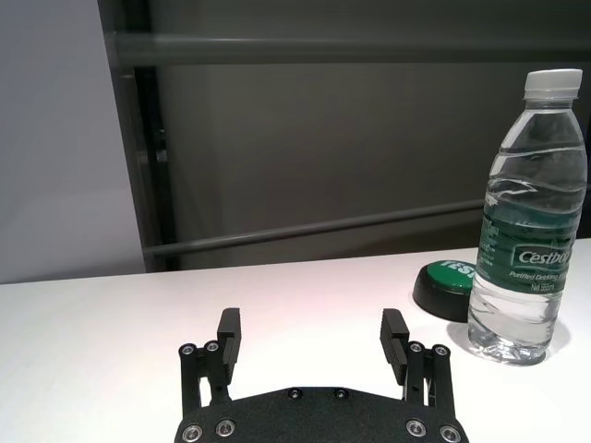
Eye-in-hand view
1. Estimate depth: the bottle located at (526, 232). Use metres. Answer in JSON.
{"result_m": 0.256}
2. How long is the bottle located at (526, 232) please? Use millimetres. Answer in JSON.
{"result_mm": 222}
